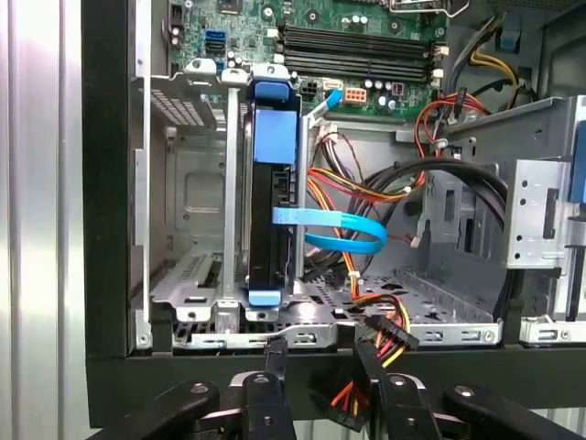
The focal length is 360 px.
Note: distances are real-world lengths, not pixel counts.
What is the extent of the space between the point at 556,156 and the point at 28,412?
0.469 metres

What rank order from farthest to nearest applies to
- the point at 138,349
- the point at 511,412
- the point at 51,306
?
the point at 51,306, the point at 138,349, the point at 511,412

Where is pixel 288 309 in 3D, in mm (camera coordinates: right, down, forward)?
(-2, 50, 214)

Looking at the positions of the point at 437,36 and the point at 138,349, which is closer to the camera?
the point at 138,349

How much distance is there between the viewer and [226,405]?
0.343 feet

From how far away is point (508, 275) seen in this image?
224mm

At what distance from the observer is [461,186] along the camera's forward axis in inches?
12.02

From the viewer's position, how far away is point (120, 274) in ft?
0.539

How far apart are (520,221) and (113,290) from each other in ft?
0.705

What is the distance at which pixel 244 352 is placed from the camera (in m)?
0.182

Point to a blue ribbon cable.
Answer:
(355, 246)

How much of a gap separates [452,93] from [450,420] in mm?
302

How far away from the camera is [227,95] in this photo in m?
0.186

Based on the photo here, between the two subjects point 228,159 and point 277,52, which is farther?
point 277,52

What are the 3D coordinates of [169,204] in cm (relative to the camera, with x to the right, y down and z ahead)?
(-11.2, -1.8, 32.9)

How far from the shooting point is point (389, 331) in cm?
17.6

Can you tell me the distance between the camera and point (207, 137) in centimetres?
32.9

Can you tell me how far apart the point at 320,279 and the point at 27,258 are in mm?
261
